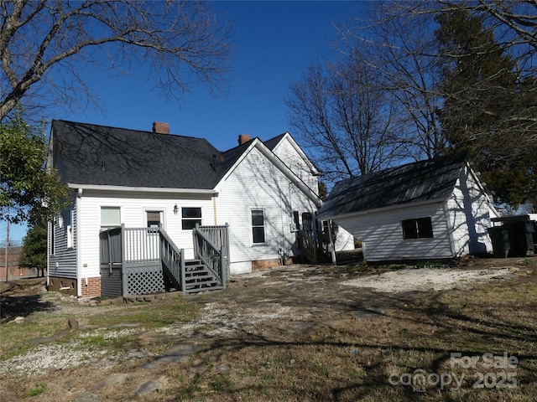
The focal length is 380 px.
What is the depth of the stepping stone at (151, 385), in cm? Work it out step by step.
Edges: (135, 392), (167, 380)
Physical size: about 36.9 cm
Apparent size = sqrt((167 - 135)^2 + (392 - 380)^2) = 34 px
Depth = focal length * physical size / apparent size = 380 * 36.9 / 34 = 412.4 cm
